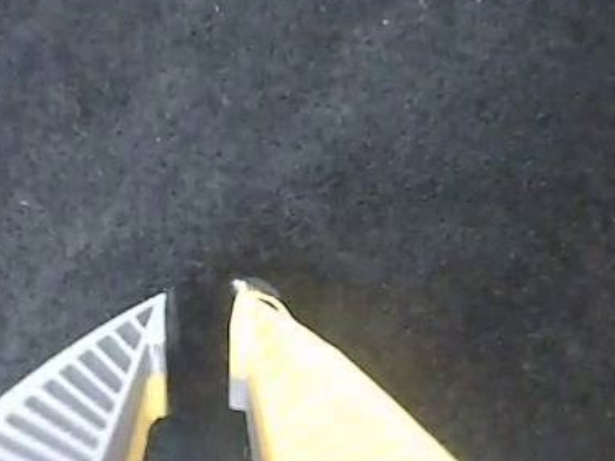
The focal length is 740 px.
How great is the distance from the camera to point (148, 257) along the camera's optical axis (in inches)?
5.02

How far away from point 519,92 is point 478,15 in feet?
0.05

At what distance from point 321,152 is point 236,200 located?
0.055ft

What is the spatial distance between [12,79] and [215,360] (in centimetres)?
6.0

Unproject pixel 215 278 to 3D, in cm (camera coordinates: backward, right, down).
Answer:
(-13.0, -1.6, 0.9)

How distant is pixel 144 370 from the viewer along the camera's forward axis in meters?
0.11

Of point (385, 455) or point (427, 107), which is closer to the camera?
point (385, 455)

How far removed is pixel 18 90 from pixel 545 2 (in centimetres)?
8.9

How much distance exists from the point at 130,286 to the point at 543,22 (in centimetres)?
8.3

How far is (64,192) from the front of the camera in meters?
0.12

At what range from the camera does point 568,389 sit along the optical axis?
0.14m

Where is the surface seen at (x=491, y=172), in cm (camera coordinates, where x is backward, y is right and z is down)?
(-13.3, 3.1, -1.0)

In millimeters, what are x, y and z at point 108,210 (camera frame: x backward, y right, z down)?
(-125, -34, -3)

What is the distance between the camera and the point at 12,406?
0.09m

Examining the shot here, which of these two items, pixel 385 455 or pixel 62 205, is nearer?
pixel 385 455

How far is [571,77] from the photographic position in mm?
132

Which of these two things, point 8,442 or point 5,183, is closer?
point 8,442

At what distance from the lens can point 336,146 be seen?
129mm

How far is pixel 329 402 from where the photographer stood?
100 mm

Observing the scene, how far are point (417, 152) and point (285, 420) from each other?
55 millimetres

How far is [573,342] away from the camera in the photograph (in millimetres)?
139
